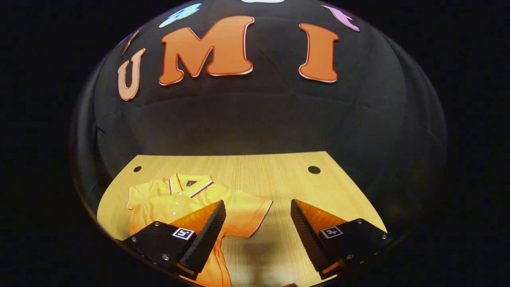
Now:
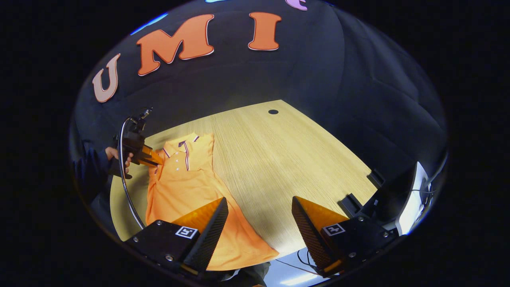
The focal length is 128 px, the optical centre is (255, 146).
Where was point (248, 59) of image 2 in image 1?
[295, 91]
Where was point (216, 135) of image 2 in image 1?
[234, 187]
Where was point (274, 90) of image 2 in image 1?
[321, 139]
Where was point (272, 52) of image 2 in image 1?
[328, 86]
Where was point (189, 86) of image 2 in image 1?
[216, 114]
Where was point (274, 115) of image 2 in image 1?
[314, 176]
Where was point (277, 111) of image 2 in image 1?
[319, 170]
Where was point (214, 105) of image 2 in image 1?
[244, 145]
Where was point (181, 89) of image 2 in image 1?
[206, 115]
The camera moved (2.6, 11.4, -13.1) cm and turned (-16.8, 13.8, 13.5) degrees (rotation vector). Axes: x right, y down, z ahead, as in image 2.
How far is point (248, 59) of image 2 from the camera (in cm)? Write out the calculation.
Same point in image 1: (295, 91)
Lens distortion: too large to triangulate
Estimated depth ≈ 45.8 cm
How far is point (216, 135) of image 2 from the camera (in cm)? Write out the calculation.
Same point in image 1: (234, 187)
Lens distortion: too large to triangulate
Estimated depth ≈ 51.2 cm
